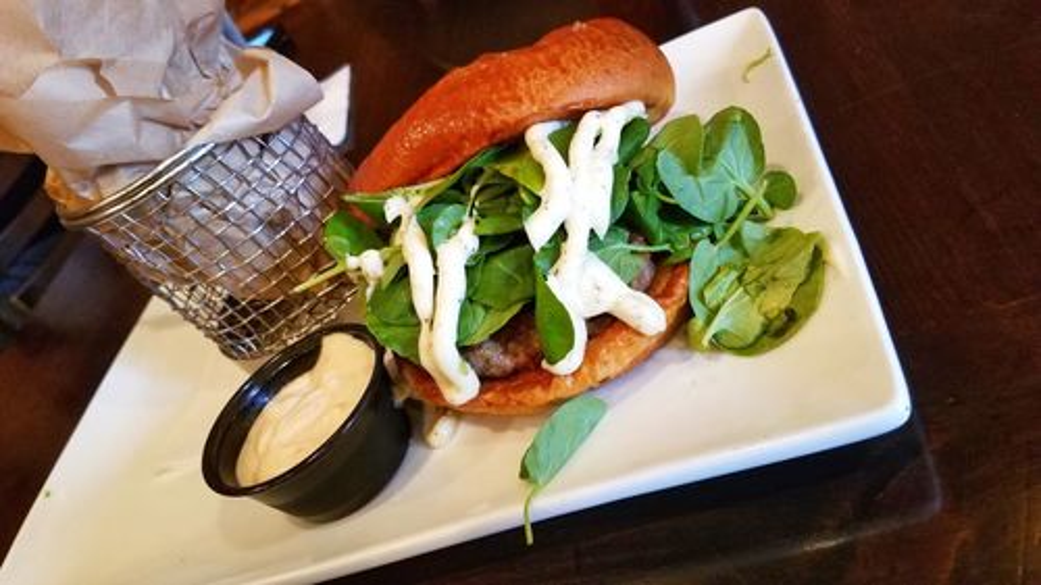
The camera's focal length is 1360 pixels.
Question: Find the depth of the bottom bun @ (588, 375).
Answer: I'd say 43.4 centimetres.

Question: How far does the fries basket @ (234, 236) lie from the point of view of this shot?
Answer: The camera is 49.5 centimetres from the fries basket @ (234, 236).

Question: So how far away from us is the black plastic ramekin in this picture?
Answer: Roughly 44.2 centimetres from the viewpoint.

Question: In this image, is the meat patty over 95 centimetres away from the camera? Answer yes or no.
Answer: No

